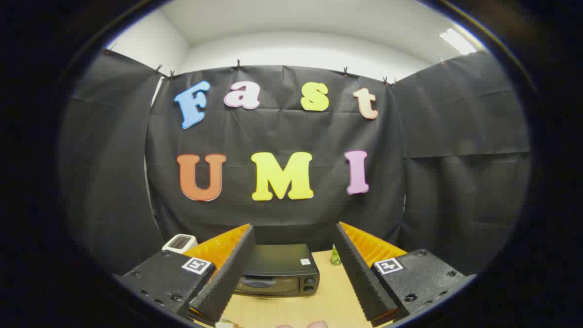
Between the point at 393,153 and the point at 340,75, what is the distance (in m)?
0.773

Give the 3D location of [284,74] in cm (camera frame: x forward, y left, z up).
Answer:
(94.2, 5.5, 71.4)

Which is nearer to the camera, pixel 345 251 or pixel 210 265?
pixel 210 265

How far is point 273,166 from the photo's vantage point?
89.1cm

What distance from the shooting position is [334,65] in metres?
0.988

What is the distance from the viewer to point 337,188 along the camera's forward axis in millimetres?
910

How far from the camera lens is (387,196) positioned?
0.927 meters

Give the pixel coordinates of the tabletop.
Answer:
(321,300)

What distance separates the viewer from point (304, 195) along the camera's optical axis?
0.889 m

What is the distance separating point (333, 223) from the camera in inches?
34.65

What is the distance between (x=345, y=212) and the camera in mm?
898

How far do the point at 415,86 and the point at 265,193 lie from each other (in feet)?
4.472

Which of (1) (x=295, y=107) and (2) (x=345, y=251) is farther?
(1) (x=295, y=107)

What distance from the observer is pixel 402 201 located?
0.925 m

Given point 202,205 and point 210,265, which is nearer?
point 210,265

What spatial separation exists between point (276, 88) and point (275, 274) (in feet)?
3.629

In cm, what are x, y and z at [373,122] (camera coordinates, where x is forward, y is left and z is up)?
(98.0, -56.9, 33.5)

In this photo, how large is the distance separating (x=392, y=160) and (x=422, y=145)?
267 mm

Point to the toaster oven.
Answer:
(278, 275)
